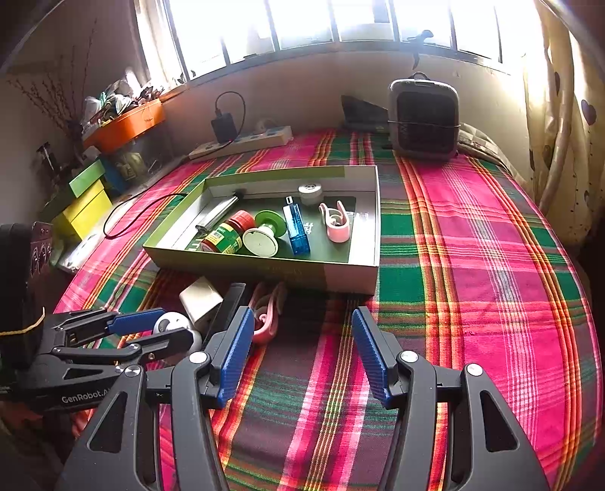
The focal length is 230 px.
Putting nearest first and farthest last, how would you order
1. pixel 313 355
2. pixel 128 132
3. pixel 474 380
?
1. pixel 474 380
2. pixel 313 355
3. pixel 128 132

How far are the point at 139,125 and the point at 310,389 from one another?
0.680 m

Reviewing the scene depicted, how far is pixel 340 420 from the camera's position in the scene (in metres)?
0.113

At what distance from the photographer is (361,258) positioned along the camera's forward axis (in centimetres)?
19.8

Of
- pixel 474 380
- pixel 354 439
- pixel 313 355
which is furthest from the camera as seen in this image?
pixel 313 355

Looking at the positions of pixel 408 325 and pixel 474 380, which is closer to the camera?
pixel 474 380

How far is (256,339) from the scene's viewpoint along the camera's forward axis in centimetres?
15.1

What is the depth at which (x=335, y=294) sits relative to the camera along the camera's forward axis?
0.179m

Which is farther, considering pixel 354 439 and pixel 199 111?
pixel 199 111

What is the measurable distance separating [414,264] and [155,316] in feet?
0.758

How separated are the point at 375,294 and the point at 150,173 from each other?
0.672m

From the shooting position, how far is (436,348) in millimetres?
130

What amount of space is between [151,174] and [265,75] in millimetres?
414

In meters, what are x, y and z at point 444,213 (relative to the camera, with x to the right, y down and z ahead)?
(0.161, -0.045, 0.222)

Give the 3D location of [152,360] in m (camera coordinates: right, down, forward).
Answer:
(-0.097, 0.069, 0.117)

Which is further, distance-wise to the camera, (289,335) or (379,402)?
(289,335)

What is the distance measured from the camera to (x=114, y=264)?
0.275 metres

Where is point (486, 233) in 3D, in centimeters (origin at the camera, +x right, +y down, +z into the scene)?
(19.8, -2.2, 19.1)

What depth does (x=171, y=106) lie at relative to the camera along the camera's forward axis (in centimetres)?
51.2

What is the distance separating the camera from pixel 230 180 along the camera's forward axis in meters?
0.303

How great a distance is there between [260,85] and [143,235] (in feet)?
1.432

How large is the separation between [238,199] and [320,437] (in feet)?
0.921

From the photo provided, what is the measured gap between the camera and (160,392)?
2.33 inches
